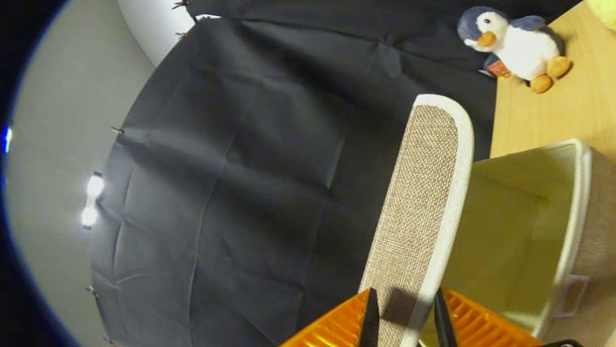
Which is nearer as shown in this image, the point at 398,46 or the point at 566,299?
the point at 566,299

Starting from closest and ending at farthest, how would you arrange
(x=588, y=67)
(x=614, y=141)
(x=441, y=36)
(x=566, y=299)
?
(x=566, y=299)
(x=614, y=141)
(x=588, y=67)
(x=441, y=36)

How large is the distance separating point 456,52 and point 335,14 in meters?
0.451

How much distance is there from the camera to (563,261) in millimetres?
113

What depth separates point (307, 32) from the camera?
898mm

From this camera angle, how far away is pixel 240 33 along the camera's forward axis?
974 millimetres

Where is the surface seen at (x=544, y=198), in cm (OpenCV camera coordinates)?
(35.1, 4.4, 29.7)

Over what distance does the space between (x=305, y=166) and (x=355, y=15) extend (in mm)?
605

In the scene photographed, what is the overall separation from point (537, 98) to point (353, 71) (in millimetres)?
620

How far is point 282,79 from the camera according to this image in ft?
3.066

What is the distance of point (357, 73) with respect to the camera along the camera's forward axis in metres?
0.874

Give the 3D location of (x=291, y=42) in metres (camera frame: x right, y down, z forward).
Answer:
(-0.100, -0.548, 0.924)

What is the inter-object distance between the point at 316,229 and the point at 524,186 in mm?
630

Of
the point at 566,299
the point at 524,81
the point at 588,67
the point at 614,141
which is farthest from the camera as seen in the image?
the point at 524,81

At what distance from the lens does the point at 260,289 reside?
0.805m

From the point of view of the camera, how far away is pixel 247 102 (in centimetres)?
94.2

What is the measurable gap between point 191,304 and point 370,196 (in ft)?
2.553

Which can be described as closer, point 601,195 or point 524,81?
point 601,195

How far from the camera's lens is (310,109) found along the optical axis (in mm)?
902

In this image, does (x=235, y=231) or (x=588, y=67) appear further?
(x=235, y=231)

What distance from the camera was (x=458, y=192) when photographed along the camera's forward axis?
0.371 ft

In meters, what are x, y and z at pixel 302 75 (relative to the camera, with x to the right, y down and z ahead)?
(-0.041, -0.394, 0.926)

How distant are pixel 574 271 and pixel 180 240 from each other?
39.53 inches
